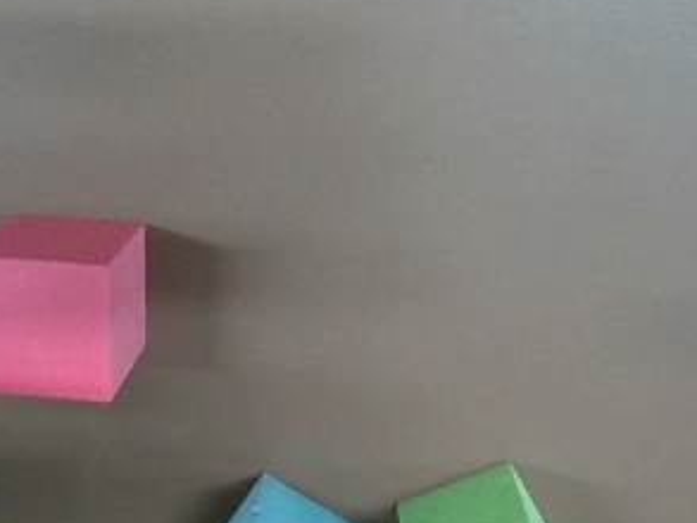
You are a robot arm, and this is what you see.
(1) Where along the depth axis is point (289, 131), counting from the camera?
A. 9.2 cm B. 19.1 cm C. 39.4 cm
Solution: C
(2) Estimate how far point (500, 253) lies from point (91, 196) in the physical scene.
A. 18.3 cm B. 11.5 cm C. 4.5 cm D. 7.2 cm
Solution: A
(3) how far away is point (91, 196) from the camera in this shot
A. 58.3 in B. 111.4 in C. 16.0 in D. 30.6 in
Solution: C
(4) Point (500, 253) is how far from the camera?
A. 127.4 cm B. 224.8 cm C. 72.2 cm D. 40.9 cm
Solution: D
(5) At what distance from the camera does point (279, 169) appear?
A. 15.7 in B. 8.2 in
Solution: A
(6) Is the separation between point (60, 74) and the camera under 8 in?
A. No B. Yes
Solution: A
